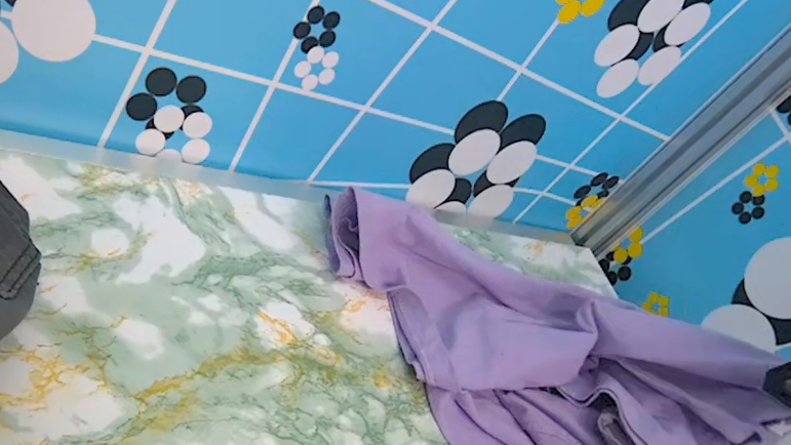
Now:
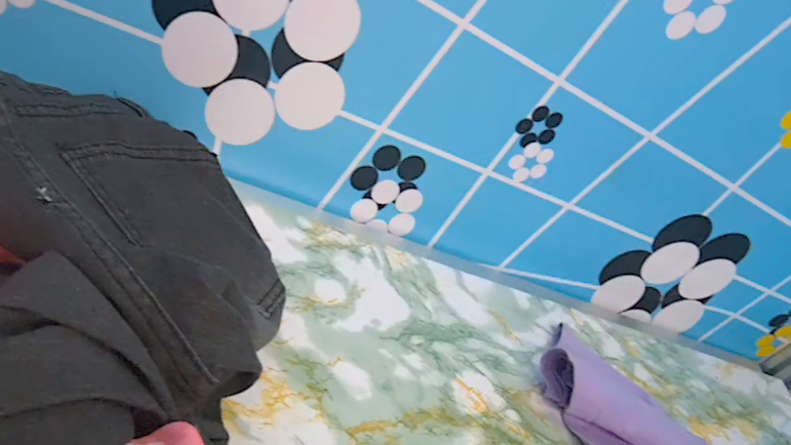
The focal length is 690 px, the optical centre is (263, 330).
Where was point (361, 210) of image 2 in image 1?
[148, 142]
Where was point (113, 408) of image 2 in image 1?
out of view
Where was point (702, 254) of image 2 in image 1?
[503, 139]
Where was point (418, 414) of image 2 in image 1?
[217, 361]
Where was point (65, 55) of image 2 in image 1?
out of view
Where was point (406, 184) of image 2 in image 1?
[190, 107]
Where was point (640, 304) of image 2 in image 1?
[453, 196]
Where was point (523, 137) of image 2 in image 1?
[304, 42]
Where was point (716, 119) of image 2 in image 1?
[493, 1]
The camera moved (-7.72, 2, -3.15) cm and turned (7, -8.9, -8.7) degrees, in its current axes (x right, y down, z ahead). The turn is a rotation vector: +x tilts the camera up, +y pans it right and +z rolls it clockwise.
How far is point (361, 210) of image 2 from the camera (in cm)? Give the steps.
In image 1: (148, 142)
Lens distortion: small, but non-square pixels can throw off triangulation
Depth ≈ 62.7 cm
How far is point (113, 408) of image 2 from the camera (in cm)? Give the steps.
In image 1: out of view, so can't triangulate
Depth ≈ 27.0 cm
